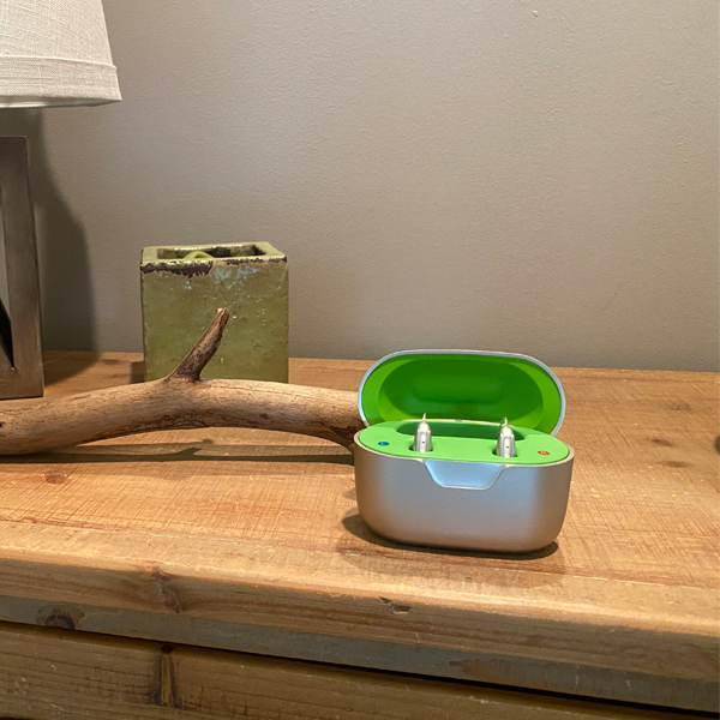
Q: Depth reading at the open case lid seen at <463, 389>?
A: approx. 560 mm
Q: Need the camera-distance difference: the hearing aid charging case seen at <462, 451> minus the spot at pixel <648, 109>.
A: approx. -233 mm
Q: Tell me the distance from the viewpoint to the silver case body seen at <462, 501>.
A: approx. 489 mm
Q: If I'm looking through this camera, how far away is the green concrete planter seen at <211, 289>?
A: approx. 651 mm
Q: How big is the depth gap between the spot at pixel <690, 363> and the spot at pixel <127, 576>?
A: approx. 292 mm
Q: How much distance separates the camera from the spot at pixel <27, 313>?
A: approx. 680 mm
